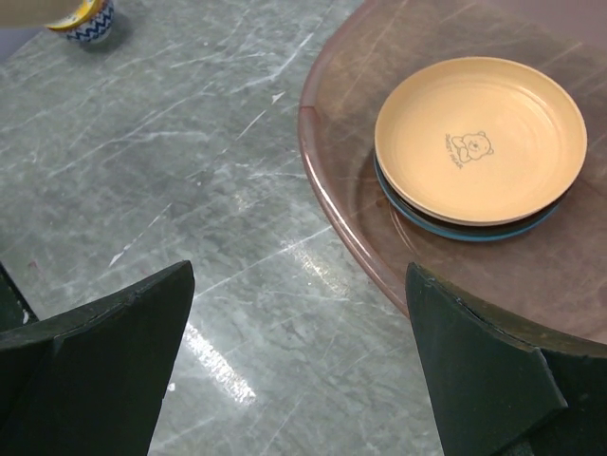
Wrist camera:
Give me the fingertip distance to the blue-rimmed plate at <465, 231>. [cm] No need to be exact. 27 cm.
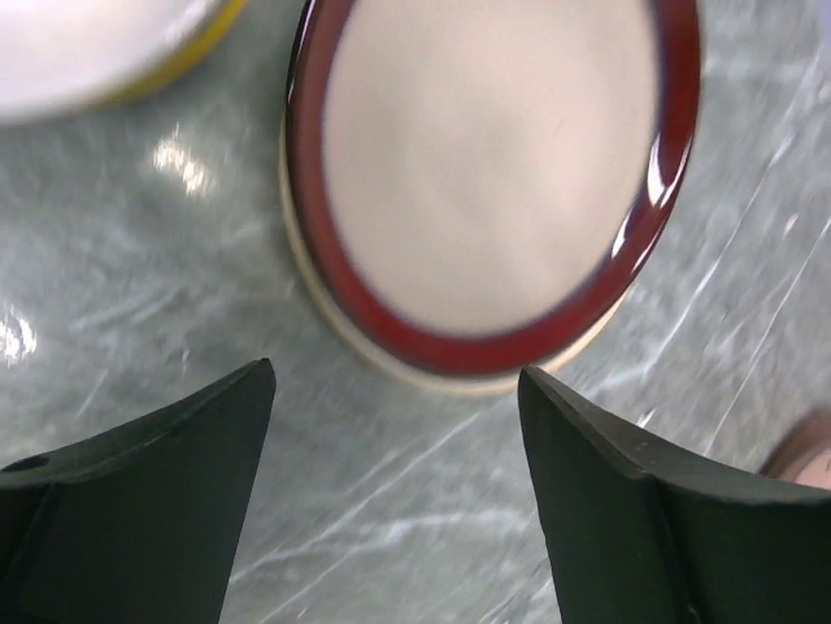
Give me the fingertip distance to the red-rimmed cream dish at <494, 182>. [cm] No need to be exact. 12 cm.
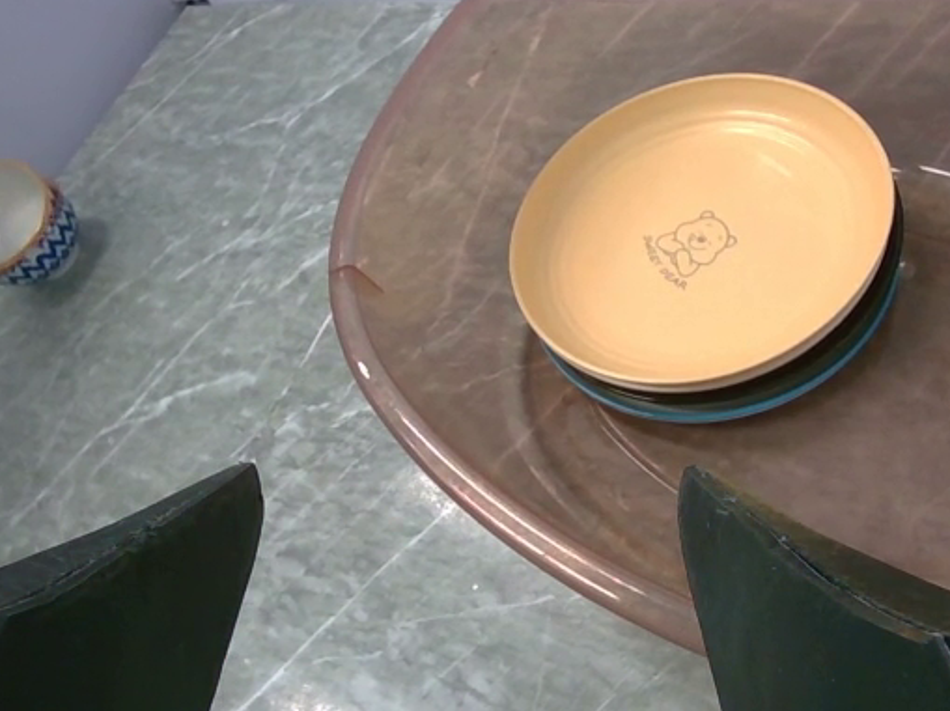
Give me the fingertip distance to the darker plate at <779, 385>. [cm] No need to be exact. 26 cm.
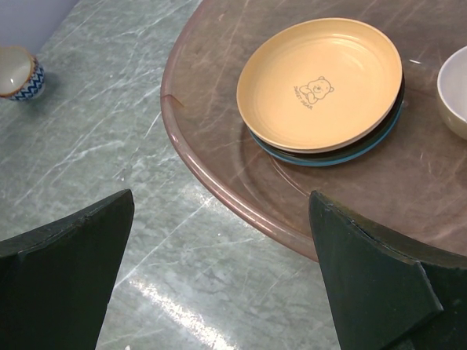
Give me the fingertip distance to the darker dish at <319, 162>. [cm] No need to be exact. 25 cm.
